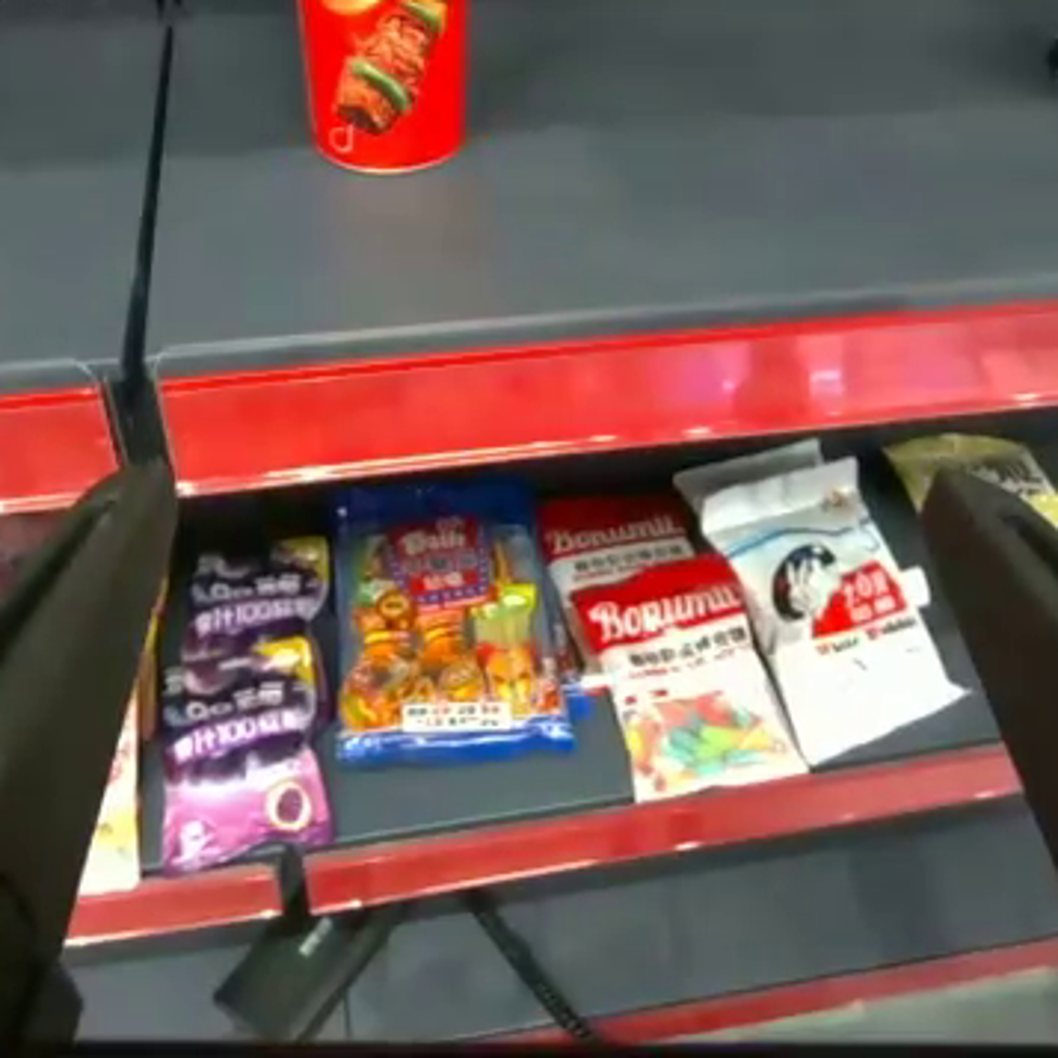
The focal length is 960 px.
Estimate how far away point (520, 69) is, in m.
0.472
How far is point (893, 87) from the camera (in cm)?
46.0
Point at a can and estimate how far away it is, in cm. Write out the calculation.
Position in the image: (380, 37)
Edges: (306, 81), (463, 81)
Size in pixels = 463 − 306 = 157 px
True size ≈ 6.5 cm
Distance = focal length × true size / size in pixels = 960 × 6.5 / 157 = 39.7 cm
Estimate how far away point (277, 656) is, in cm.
71.6
